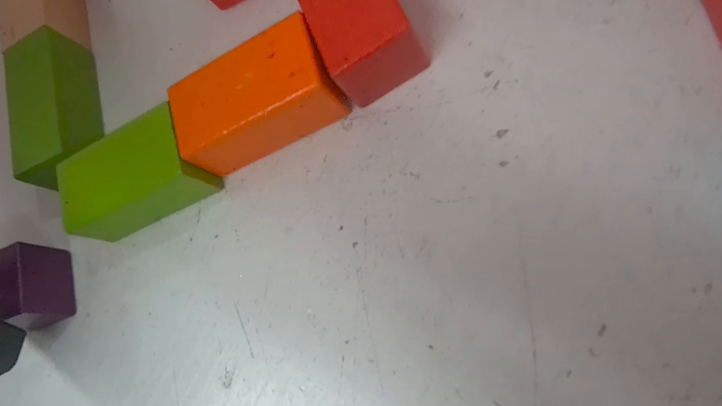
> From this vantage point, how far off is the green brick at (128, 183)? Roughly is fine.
Around 23 cm.
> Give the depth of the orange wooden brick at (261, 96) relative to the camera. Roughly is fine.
Around 21 cm.
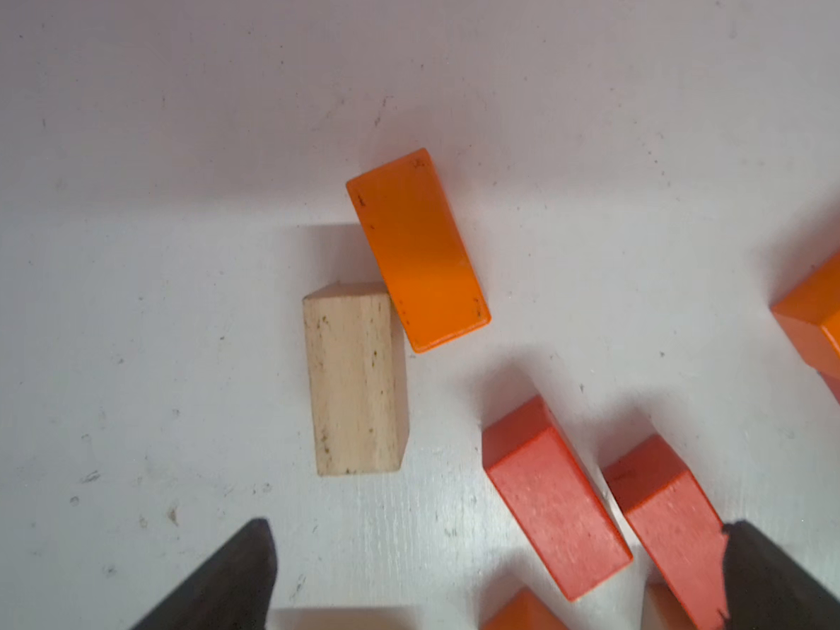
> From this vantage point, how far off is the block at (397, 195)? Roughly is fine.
Around 16 cm.
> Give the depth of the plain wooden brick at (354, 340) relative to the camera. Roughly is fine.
Around 16 cm.
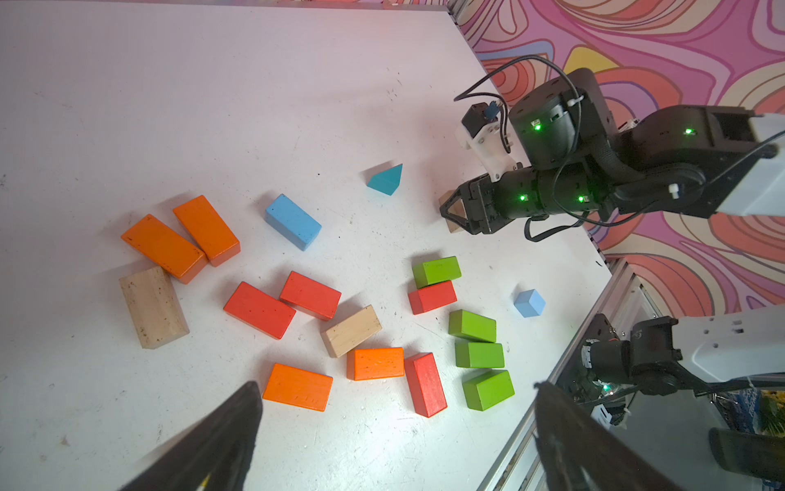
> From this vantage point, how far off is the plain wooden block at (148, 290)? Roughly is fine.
Around 23 cm.
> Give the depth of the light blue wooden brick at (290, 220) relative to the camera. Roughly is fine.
Around 32 cm.
